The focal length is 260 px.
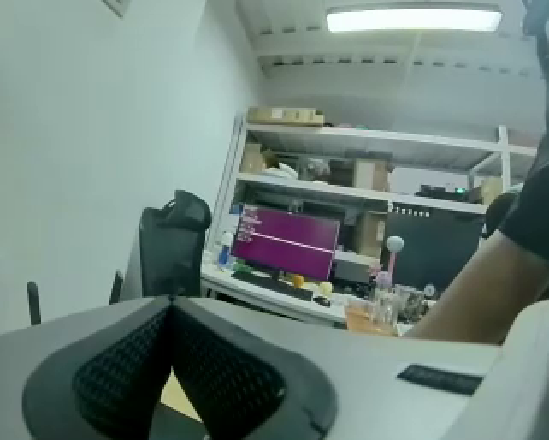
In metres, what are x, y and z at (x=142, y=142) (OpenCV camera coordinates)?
(-0.440, -0.259, 0.772)

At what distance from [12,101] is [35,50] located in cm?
13.9

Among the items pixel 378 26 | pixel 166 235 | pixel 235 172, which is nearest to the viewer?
pixel 166 235

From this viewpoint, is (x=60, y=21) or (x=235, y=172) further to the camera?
(x=235, y=172)

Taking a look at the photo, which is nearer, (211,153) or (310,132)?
(211,153)

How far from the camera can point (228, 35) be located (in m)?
1.619

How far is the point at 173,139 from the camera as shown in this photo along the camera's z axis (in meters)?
1.243

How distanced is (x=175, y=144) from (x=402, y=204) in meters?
1.278

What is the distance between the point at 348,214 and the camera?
239.6 cm

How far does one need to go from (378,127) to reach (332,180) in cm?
113.2

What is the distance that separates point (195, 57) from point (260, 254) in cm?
125.9

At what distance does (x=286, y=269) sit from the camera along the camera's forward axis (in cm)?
161.2

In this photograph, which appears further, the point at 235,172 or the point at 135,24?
the point at 235,172

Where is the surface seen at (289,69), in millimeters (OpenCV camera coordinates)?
(256, -1604, 2603)

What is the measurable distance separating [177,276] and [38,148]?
2.676 feet

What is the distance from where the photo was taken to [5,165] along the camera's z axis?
13.65 inches

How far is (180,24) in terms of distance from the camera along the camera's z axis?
0.799m

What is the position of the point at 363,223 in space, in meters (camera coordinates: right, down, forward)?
(0.618, 0.033, 1.904)

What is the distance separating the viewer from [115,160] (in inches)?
26.35

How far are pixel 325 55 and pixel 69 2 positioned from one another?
2.582 metres

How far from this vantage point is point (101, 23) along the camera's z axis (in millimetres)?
467

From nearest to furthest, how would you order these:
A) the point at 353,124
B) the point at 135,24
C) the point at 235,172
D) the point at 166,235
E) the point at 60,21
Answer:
1. the point at 60,21
2. the point at 135,24
3. the point at 166,235
4. the point at 235,172
5. the point at 353,124

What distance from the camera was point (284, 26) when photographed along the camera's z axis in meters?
2.041
